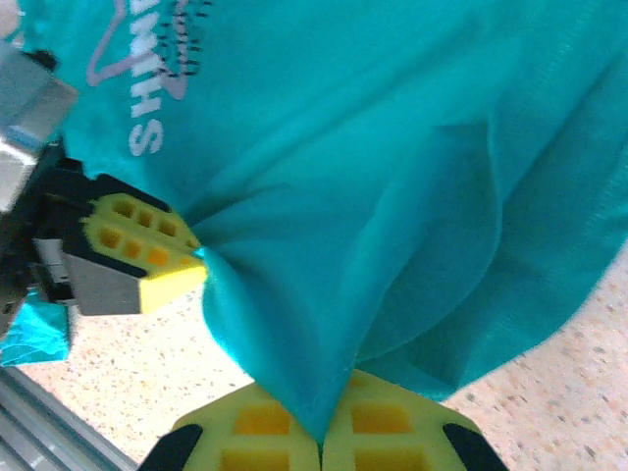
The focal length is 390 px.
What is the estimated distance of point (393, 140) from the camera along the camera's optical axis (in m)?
0.200

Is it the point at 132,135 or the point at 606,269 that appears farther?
the point at 132,135

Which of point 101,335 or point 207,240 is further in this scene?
point 101,335

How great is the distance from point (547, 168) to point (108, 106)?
0.324m

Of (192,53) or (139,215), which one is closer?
(139,215)

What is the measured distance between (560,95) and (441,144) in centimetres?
5.3

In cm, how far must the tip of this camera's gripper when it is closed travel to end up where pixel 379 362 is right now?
10.7

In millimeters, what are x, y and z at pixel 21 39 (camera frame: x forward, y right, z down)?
(385, -298, -202)

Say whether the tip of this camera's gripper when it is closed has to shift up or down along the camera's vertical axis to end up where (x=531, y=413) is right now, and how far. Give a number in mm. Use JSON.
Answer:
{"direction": "down", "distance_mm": 45}

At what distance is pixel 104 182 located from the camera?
0.196m

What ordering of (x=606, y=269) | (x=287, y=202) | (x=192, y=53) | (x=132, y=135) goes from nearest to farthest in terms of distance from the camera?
(x=606, y=269) < (x=287, y=202) < (x=192, y=53) < (x=132, y=135)

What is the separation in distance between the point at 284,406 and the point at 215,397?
212 mm

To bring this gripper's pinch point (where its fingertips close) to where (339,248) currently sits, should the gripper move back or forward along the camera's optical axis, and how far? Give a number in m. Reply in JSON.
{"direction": "forward", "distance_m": 0.104}

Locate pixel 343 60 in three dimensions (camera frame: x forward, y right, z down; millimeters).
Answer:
(216, 16, -101)

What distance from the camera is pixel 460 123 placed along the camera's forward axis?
0.185m

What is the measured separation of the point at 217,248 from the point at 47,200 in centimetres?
8.8

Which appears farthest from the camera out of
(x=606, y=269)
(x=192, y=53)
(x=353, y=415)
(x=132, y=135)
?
(x=132, y=135)

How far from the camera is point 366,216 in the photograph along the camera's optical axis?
0.656 ft

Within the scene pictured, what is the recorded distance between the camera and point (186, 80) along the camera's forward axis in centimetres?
27.4

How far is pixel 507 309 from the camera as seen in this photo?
17.3 cm

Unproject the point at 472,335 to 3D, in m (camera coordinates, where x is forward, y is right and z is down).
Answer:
(0.178, 0.073, 0.045)

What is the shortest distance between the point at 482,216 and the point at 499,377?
0.076 m

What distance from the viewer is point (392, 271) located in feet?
0.591

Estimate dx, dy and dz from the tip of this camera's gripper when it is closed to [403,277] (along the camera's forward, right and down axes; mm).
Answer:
(94, 41, -16)

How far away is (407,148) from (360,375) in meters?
0.142

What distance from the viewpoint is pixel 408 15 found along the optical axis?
0.200 meters

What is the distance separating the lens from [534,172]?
17.1 cm
